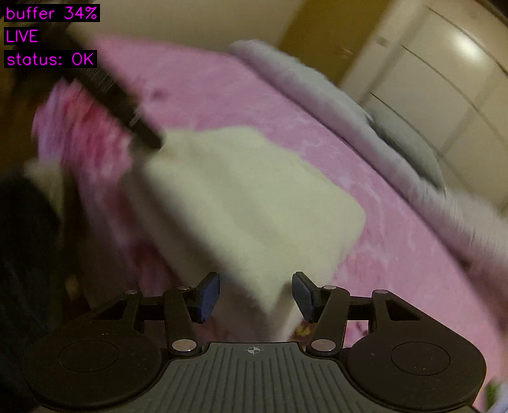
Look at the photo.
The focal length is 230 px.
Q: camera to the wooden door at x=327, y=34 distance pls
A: About 1.641 meters.
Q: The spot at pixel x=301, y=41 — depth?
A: Roughly 1.828 meters from the viewpoint.
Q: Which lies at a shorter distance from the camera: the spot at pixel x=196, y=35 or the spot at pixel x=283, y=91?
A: The spot at pixel x=283, y=91 is nearer.
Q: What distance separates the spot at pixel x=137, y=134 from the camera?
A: Its depth is about 0.200 meters.
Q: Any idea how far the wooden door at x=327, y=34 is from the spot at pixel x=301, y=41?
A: ~0.288 meters
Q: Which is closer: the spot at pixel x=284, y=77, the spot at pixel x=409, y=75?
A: I'd say the spot at pixel x=284, y=77.
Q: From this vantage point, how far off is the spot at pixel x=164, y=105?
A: Depth: 0.405 meters.
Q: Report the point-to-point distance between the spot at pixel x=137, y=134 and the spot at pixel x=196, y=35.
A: It's about 1.889 meters.
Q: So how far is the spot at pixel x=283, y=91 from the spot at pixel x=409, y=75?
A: 1.495 meters
